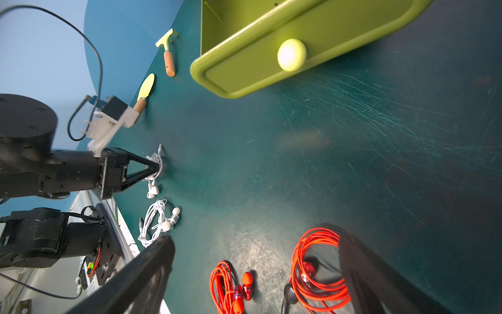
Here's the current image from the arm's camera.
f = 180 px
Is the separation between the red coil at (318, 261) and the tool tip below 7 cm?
no
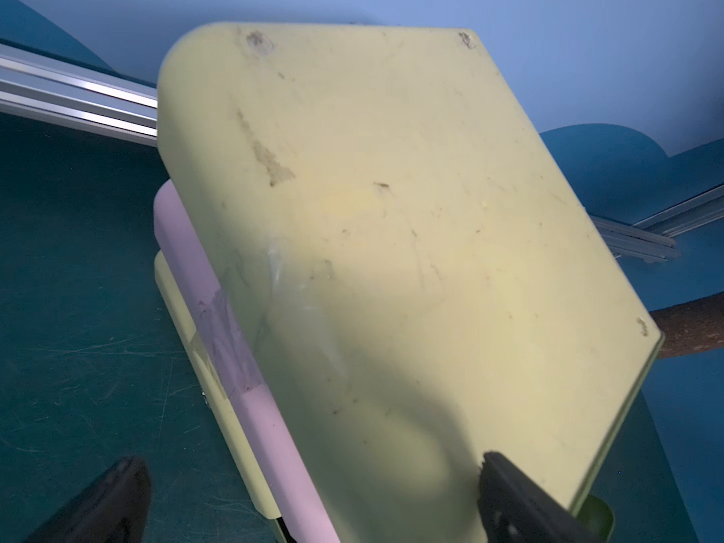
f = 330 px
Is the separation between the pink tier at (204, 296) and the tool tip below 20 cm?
yes
